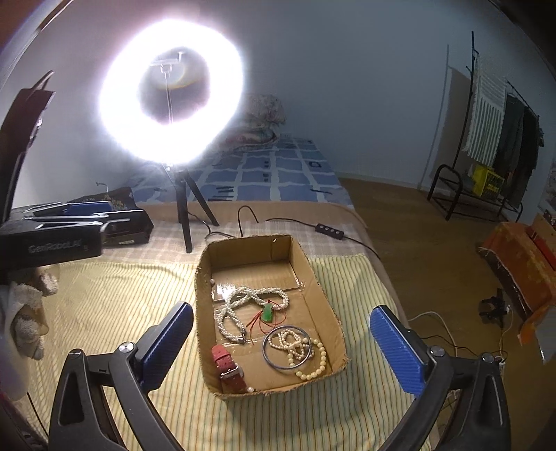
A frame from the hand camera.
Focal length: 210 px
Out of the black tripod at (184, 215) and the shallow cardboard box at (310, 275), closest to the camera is the shallow cardboard box.
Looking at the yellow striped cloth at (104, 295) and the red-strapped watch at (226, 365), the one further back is the yellow striped cloth.
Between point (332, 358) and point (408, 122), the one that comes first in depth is point (332, 358).
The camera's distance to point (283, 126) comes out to 1.46 m.
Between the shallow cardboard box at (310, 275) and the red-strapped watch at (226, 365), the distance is 0.19 m.
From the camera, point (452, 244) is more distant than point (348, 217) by 0.49 m.
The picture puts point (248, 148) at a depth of 1.09 m.
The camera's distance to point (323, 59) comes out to 1.11 m.
